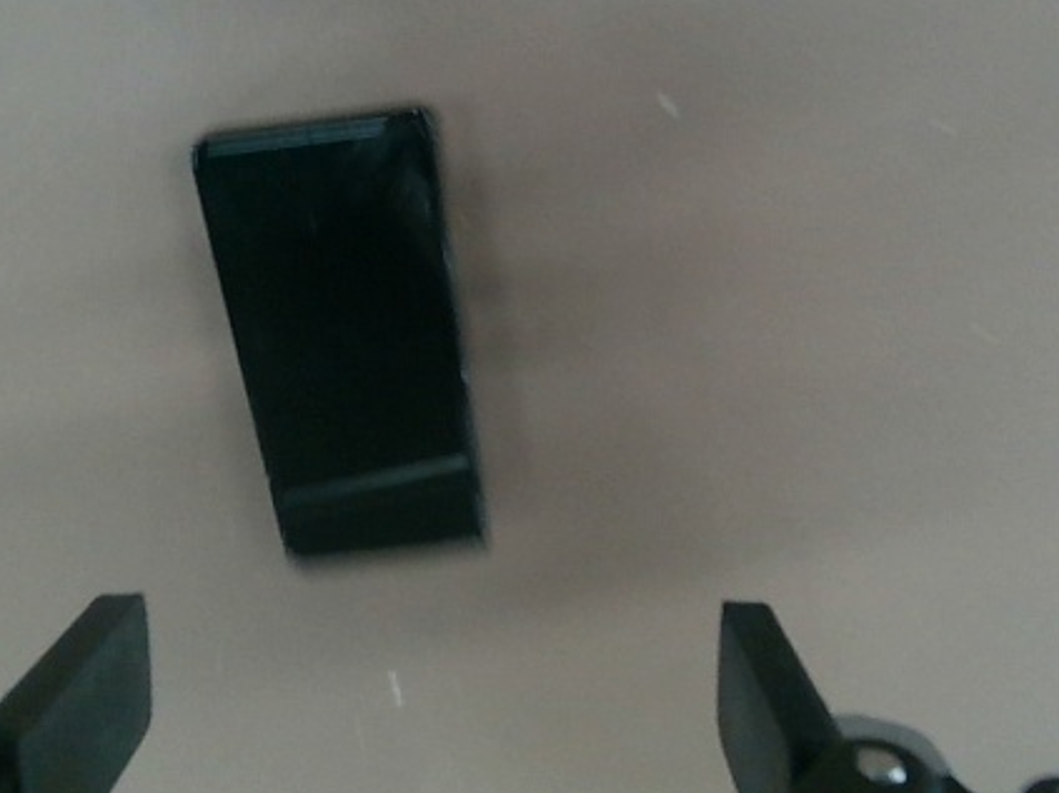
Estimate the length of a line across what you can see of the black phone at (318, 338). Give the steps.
Physical size ~ 6.8 cm
Endpoints: (240, 349), (456, 321)
Size in pixels = sqrt((456 - 240)**2 + (349 - 321)**2) = 218 px
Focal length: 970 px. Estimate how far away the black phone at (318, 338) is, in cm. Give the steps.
Depth = focal length * physical size / size in pixels = 970 * 6.8 / 218 = 30.3 cm
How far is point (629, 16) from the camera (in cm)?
28.2
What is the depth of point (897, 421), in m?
0.347
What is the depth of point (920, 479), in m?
0.358
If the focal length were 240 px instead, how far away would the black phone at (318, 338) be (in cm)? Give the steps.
Depth = focal length * physical size / size in pixels = 240 * 6.8 / 218 = 7.5 cm
